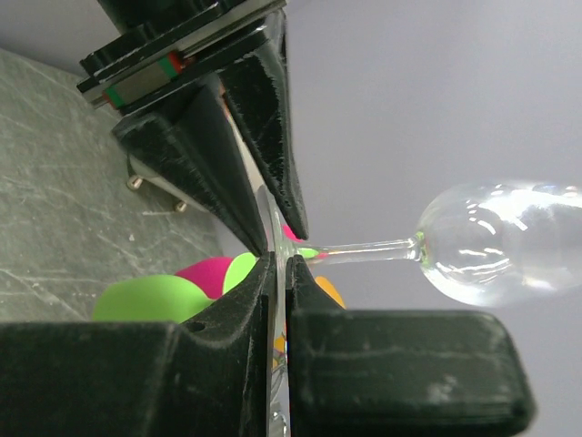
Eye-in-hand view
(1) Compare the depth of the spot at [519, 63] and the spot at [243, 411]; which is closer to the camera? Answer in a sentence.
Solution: Between the spot at [519, 63] and the spot at [243, 411], the one that comes first in depth is the spot at [243, 411].
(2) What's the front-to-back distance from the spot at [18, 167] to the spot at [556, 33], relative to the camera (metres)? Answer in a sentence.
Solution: The depth of the spot at [556, 33] minus the depth of the spot at [18, 167] comes out to 0.123 metres.
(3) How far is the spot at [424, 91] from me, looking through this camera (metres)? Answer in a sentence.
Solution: The camera sees the spot at [424, 91] at a depth of 0.708 metres.
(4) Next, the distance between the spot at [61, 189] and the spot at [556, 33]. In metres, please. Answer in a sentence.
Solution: The segment joining the spot at [61, 189] and the spot at [556, 33] has a length of 0.871 metres.
